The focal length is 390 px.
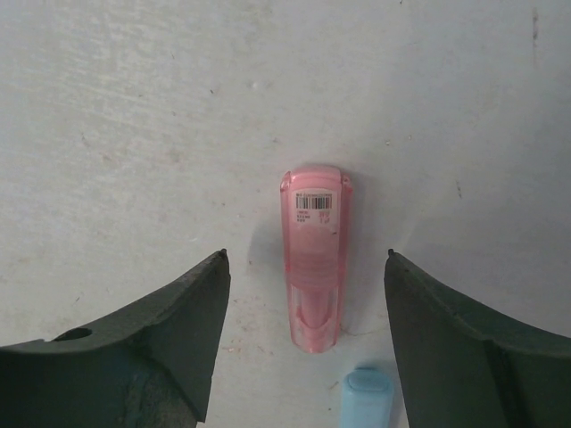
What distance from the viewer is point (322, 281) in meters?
0.15

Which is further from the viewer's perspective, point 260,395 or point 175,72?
point 260,395

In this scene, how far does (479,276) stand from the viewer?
15.9 centimetres

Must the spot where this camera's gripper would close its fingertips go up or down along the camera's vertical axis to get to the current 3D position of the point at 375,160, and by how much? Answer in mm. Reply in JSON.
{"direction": "up", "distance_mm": 37}

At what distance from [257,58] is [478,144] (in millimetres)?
87

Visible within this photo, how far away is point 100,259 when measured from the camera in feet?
0.59

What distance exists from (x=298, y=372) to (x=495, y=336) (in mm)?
139

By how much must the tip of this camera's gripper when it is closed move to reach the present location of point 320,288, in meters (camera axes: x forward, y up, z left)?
(0.005, -0.013, -0.006)

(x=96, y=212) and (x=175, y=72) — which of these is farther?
(x=96, y=212)

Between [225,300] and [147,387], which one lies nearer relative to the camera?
[147,387]

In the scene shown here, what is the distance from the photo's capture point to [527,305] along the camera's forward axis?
16.2 cm

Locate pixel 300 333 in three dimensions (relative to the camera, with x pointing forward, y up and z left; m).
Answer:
(0.169, -0.052, -0.007)

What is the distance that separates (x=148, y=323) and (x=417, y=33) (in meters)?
0.12

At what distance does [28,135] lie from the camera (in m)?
0.16

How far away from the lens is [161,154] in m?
0.15

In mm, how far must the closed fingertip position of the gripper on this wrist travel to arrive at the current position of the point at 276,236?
20

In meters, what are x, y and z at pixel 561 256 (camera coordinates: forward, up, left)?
(0.151, -0.018, -0.115)

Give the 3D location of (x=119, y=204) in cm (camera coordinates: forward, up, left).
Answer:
(16.7, 0.4, 7.0)

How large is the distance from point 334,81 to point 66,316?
0.552ft

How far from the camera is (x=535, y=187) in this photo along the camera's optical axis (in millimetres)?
142

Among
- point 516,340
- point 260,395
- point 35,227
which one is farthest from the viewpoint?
point 260,395

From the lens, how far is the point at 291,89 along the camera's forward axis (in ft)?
0.46

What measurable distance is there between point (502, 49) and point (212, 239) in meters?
0.13

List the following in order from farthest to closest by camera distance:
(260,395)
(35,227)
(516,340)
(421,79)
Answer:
(260,395)
(35,227)
(421,79)
(516,340)

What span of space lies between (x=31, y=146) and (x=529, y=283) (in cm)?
21.5

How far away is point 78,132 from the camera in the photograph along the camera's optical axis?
156 mm

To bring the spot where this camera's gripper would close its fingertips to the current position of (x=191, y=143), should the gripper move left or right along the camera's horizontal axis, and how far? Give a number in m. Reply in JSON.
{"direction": "left", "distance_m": 0.045}
